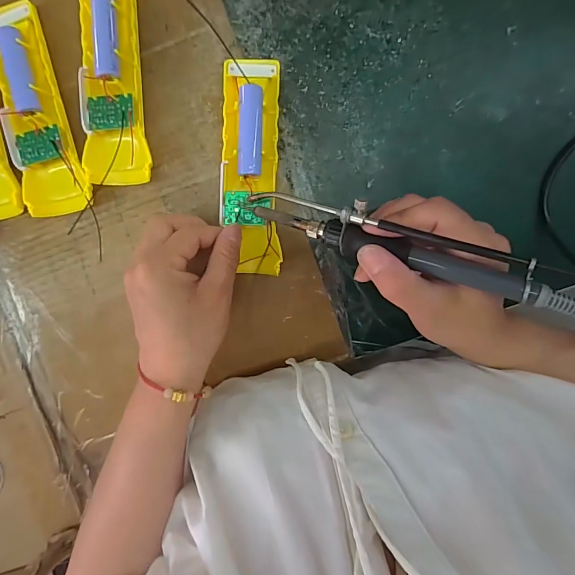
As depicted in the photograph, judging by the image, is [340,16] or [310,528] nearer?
[310,528]

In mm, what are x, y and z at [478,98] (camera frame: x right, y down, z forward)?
(142, -144, 284)

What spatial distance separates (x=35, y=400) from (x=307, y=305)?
0.242 m

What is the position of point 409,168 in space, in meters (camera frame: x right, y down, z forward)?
(0.097, -0.097, 0.305)

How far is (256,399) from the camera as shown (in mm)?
265

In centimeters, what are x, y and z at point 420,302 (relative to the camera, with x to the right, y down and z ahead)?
(7.5, 0.7, 22.4)

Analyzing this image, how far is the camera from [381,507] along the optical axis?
7.61 inches

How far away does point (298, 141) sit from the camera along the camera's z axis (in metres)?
0.297

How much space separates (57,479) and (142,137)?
0.287 meters

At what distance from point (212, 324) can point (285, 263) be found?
0.315 feet

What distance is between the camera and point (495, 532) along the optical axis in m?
0.179

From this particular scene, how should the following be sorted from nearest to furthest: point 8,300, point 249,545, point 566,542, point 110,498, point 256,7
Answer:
point 566,542
point 249,545
point 110,498
point 256,7
point 8,300

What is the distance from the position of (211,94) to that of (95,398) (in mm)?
274

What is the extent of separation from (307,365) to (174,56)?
25.6 centimetres

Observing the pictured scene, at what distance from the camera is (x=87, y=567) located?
0.248 m

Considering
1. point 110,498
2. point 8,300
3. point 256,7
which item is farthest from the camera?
point 8,300

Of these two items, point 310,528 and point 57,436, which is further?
point 57,436

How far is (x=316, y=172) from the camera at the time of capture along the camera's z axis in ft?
0.997

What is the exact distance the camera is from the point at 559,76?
0.280m

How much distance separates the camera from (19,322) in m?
0.312

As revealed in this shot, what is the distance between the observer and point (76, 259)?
308mm

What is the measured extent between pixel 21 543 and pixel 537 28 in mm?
615

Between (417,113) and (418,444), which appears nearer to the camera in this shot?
(418,444)
